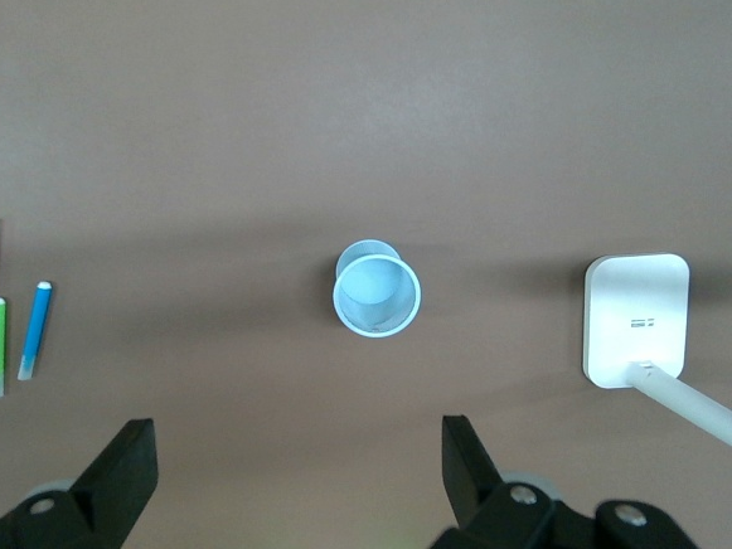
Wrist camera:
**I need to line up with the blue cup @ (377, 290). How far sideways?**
right: 2.7 inches

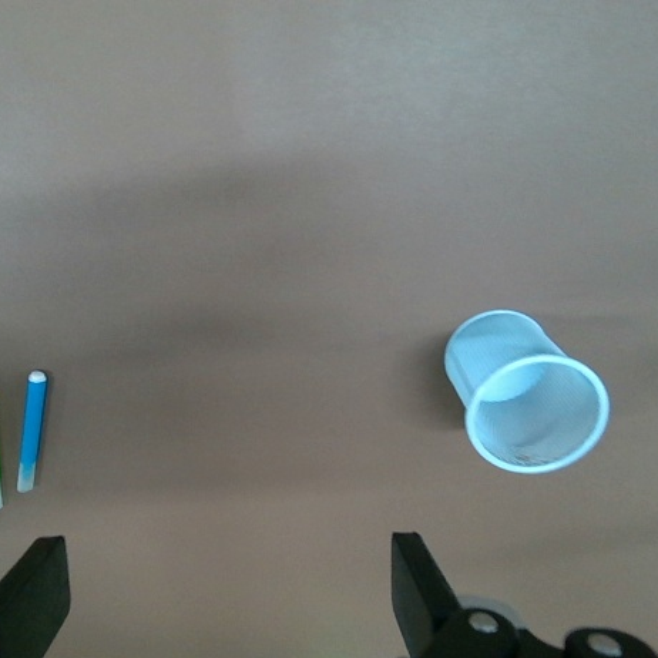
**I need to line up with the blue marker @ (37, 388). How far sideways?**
left: 7.6 inches

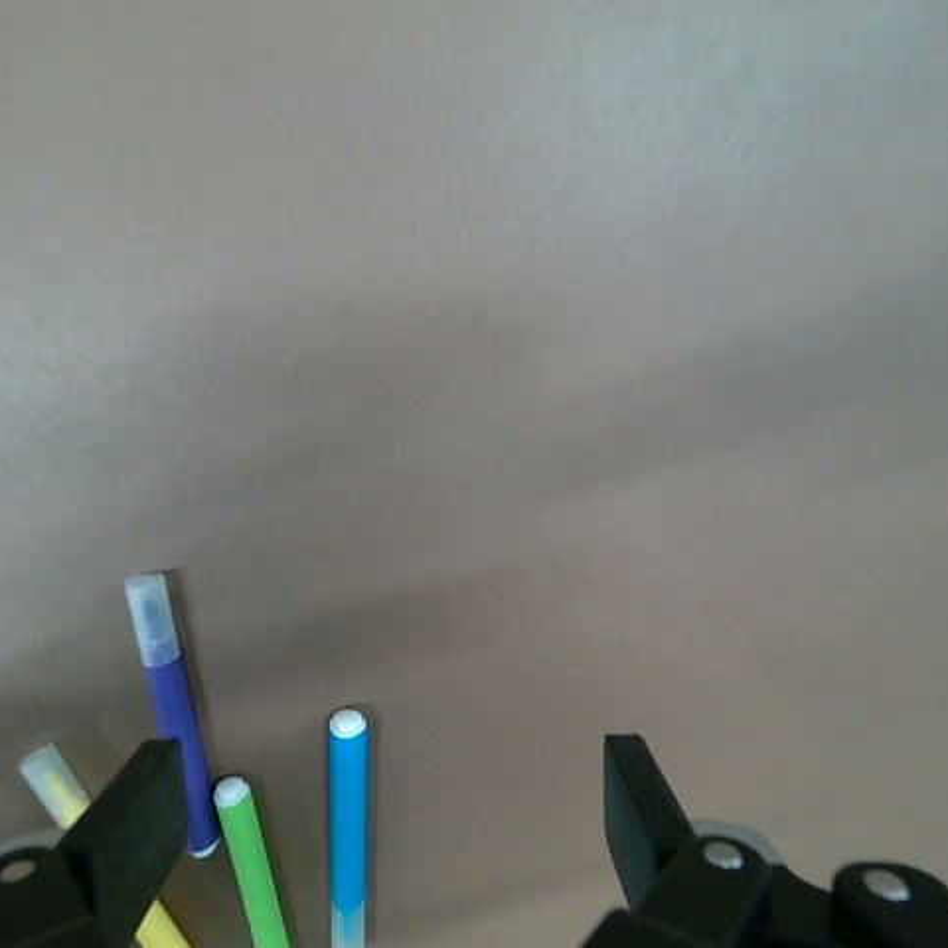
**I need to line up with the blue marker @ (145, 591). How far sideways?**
left: 4.2 inches

